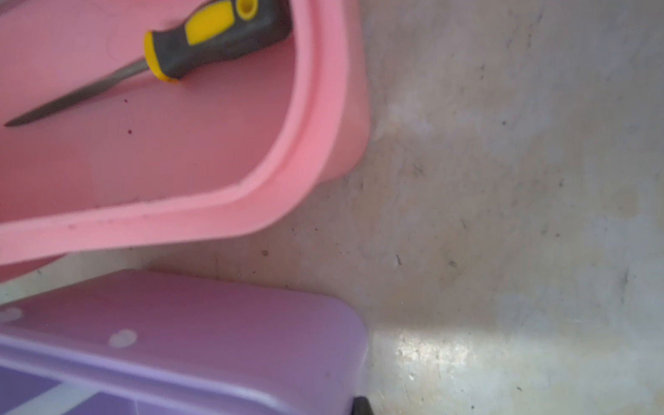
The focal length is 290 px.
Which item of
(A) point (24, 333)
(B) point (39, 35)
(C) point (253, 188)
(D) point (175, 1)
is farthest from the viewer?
(B) point (39, 35)

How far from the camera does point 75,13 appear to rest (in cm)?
13.5

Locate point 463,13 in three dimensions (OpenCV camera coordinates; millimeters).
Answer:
(43, -58, 95)

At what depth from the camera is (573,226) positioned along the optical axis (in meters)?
0.093

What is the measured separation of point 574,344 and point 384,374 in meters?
0.073

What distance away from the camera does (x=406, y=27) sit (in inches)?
3.97

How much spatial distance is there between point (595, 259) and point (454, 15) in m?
0.089

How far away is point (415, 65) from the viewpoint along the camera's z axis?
4.00 inches

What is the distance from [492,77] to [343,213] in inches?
2.65

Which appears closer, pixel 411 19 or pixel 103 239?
pixel 103 239

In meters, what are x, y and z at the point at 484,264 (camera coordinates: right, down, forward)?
(0.057, 0.020, 0.103)

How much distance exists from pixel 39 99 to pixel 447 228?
19.4 cm

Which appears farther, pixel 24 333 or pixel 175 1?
pixel 175 1

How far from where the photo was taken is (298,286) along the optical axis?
0.128 m

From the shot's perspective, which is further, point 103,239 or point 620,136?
point 620,136

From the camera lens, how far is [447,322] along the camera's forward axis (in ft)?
0.358

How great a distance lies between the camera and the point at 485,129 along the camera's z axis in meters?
0.097

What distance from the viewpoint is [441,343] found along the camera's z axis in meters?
0.111

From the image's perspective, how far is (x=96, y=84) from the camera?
13.2cm

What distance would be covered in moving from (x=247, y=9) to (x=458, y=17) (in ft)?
0.220

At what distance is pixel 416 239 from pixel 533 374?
6.6 centimetres

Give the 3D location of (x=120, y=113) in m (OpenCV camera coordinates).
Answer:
(-0.092, -0.038, 0.133)

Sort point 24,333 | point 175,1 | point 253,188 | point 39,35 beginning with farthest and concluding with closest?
point 39,35, point 175,1, point 24,333, point 253,188
